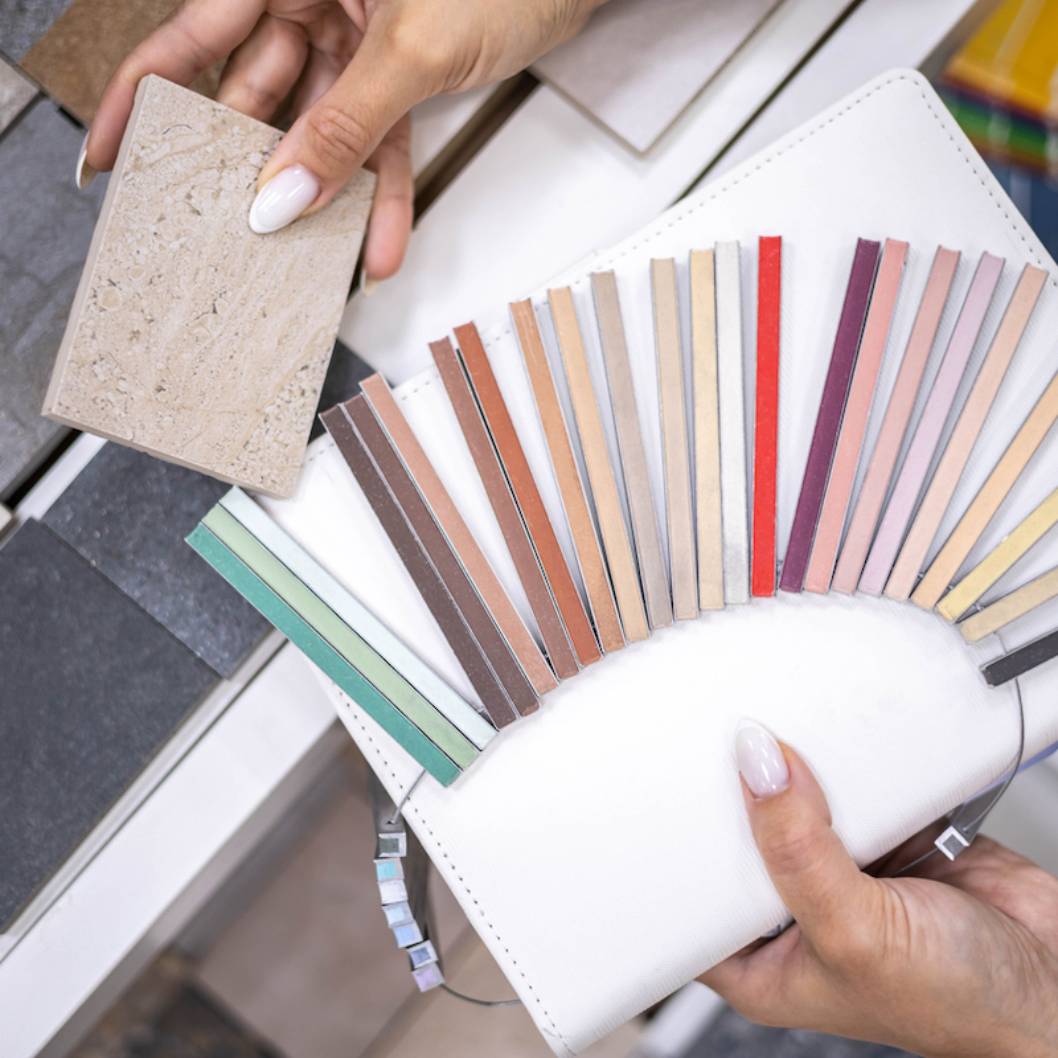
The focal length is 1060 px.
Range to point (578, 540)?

24.4 centimeters.

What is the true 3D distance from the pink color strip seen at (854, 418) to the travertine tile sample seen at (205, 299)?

My estimate is 15.0 centimeters.

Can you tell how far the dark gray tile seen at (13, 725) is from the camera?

Depth: 26.8 centimeters.

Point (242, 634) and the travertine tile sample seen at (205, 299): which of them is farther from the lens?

point (242, 634)

